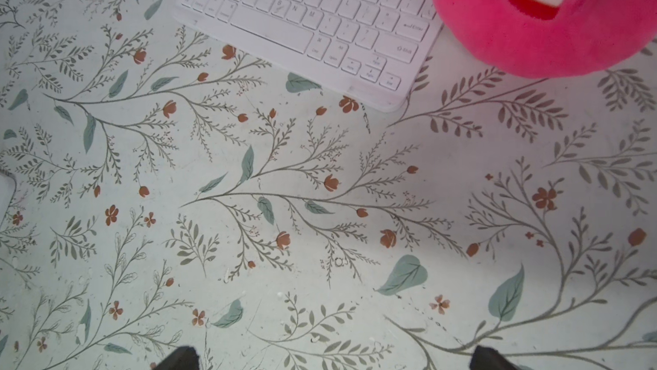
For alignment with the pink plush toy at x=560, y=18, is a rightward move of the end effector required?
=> yes
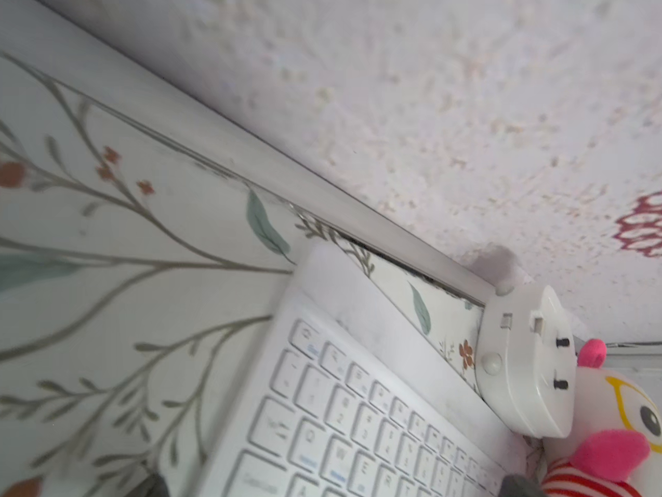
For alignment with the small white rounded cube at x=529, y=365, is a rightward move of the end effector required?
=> yes
